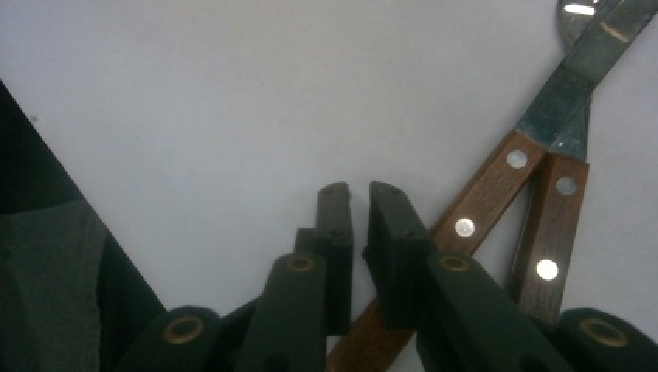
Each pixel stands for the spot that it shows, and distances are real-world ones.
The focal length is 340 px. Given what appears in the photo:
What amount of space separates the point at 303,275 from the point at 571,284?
0.311 ft

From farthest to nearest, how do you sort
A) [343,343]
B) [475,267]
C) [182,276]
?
[182,276]
[343,343]
[475,267]

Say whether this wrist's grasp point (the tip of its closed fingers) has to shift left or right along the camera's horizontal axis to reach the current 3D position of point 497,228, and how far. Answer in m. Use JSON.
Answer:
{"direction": "right", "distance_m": 0.048}

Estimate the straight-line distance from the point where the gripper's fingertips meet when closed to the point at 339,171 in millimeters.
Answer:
17

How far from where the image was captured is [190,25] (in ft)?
0.461

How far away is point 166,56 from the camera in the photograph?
139 millimetres

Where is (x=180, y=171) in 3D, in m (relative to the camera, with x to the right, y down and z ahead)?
(-0.056, -0.006, 0.129)

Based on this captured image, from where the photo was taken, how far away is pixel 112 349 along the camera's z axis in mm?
171

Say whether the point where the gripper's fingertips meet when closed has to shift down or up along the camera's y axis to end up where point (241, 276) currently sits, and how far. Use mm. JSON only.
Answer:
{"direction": "down", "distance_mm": 26}

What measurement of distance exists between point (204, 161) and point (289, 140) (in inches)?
1.33

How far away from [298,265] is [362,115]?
0.073 meters

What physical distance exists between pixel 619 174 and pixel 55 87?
0.219m

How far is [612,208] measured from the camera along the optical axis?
0.364 ft

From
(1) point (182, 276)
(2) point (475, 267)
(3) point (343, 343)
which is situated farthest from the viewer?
(1) point (182, 276)

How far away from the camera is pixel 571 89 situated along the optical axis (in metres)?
0.112

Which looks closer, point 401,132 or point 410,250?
point 410,250

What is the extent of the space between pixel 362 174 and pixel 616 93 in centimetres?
9.4

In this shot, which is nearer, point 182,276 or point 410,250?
point 410,250

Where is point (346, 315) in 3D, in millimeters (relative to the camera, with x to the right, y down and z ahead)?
(4, 29, 76)

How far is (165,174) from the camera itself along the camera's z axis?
0.129 metres

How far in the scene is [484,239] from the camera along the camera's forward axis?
0.344 ft

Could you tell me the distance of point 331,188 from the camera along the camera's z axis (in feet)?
0.382

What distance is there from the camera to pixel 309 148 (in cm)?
12.5

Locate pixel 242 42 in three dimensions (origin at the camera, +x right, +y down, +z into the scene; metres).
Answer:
(-0.035, -0.058, 0.136)

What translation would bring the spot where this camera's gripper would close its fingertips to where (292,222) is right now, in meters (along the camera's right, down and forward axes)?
(-0.022, 0.006, 0.009)

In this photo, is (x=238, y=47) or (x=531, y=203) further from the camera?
(x=238, y=47)

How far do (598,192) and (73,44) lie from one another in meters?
0.213
